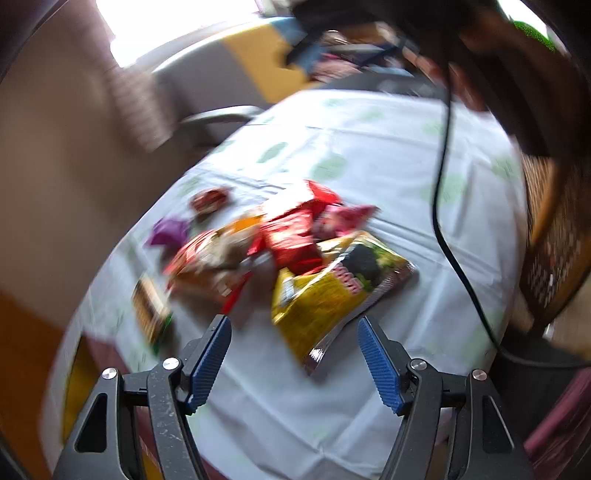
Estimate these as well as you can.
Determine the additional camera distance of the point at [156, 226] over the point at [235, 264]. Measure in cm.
Estimated 7.5 centimetres.
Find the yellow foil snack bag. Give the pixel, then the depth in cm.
[332, 292], 15.9 centimetres
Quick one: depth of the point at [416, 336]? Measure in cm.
14.6 centimetres or so.
